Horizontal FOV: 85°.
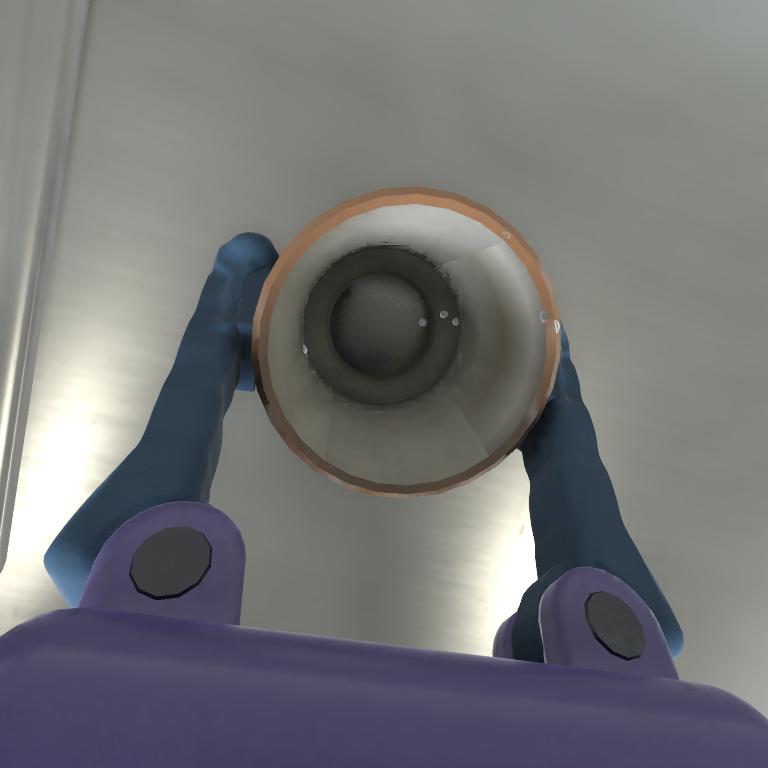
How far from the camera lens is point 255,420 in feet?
0.652

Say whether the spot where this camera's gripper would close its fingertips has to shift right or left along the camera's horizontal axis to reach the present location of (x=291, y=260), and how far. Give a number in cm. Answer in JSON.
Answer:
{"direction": "left", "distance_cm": 2.3}

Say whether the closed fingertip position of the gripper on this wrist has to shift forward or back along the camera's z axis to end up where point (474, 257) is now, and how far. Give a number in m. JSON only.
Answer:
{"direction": "back", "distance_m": 0.019}

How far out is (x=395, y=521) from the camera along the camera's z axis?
0.715 ft

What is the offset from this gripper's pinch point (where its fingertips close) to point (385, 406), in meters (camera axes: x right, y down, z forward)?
(-0.003, 0.031, 0.028)

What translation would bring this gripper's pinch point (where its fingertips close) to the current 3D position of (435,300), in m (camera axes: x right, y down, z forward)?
(0.017, -0.011, 0.030)

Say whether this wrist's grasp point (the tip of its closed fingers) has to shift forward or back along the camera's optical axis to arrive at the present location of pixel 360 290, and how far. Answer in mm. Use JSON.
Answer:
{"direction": "forward", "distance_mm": 32}

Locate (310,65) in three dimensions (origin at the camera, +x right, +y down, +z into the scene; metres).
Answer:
(-0.030, -0.130, 0.169)

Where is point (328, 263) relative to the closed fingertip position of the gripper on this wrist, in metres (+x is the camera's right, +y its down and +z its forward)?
(-0.021, -0.017, 0.001)

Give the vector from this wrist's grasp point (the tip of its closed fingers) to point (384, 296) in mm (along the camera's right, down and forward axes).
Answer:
(-3, -13, 34)

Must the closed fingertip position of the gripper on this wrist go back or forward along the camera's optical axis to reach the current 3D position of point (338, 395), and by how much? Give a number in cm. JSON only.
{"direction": "forward", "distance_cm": 2.2}

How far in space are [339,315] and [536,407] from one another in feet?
0.303

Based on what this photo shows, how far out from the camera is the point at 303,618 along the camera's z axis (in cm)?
22.5

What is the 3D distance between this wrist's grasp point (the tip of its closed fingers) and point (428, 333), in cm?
4.2

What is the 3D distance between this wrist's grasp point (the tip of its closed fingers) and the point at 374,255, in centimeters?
3.4

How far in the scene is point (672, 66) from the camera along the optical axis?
18.4 centimetres

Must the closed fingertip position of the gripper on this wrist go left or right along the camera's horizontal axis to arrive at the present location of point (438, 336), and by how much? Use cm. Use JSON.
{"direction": "right", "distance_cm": 1.8}

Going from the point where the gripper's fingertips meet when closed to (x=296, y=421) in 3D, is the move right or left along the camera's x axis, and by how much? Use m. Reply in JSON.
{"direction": "left", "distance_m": 0.025}

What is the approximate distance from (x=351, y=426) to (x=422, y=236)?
0.062m
